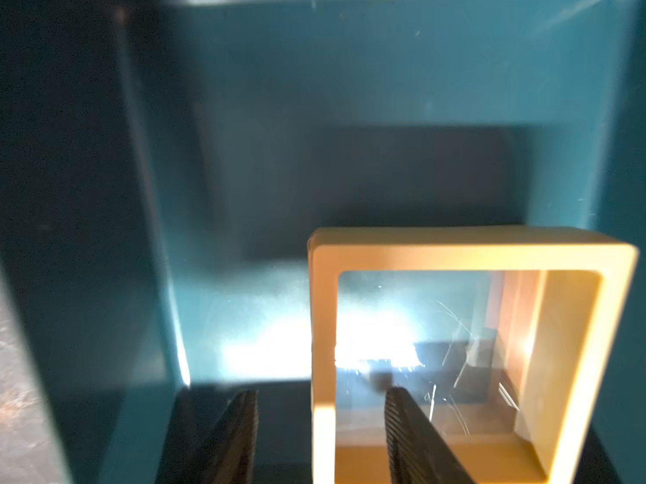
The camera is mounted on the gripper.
The image puts the spot at (54,32) at a depth of 7.4 cm.
Measured from the camera, the spot at (165,6) is 9.8 cm away.
Seen from the camera, the spot at (628,172) lies at a depth of 10.3 cm.
In camera coordinates, the spot at (78,277) has a depth of 8.0 cm.
The z-distance from the camera to the spot at (374,186) is 11.5 cm.
The Euclidean distance from the spot at (628,172) to the spot at (374,186) measures 8.8 cm.
The estimated depth of the spot at (255,103) from the camera is 10.7 cm.
The spot at (281,312) sits 12.9 cm from the camera.
